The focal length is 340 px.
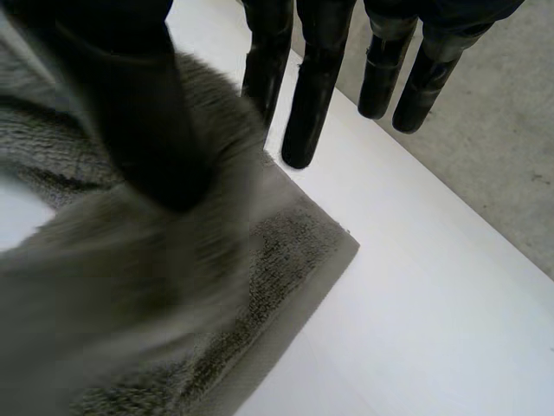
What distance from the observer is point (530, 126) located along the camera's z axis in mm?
547

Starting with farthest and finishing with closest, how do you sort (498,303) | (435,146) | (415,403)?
(435,146) → (498,303) → (415,403)

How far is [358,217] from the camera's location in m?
0.443

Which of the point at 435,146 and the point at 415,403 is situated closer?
the point at 415,403

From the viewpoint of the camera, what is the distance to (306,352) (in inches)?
11.77

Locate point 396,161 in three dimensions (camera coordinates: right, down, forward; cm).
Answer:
(21.2, -7.6, 59.3)

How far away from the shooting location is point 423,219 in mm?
513

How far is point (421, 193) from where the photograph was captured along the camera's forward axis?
0.561 m

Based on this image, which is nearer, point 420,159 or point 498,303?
point 498,303

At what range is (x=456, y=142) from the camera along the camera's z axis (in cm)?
60.8

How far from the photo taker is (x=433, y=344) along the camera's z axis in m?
0.370

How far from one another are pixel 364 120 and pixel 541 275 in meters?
0.402

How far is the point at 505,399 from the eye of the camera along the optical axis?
36.4 centimetres

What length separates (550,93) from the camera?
52.3 centimetres

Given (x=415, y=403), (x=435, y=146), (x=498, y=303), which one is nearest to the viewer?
(x=415, y=403)

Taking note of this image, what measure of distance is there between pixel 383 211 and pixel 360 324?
0.188m

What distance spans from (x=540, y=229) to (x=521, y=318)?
19.4 cm

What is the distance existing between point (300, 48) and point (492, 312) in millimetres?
583

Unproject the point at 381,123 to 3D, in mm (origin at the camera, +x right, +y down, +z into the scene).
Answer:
(208, -158, 660)

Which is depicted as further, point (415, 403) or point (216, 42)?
point (216, 42)

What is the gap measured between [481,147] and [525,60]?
0.473 ft

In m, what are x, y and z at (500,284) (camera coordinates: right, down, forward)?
(0.335, 0.118, 0.500)

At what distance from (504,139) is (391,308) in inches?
15.47
